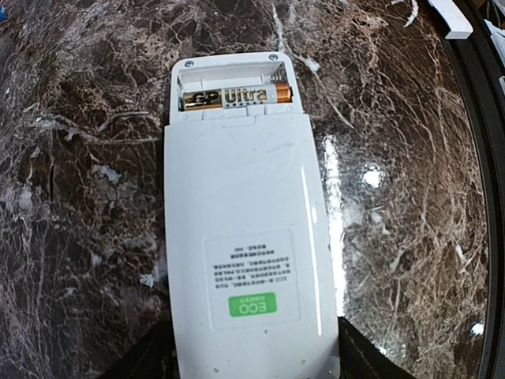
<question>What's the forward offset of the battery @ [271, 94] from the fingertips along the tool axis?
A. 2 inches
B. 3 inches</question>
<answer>A</answer>
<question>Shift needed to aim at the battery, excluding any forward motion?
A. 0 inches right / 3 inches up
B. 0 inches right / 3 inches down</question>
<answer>A</answer>
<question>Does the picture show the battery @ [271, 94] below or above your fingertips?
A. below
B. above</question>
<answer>B</answer>
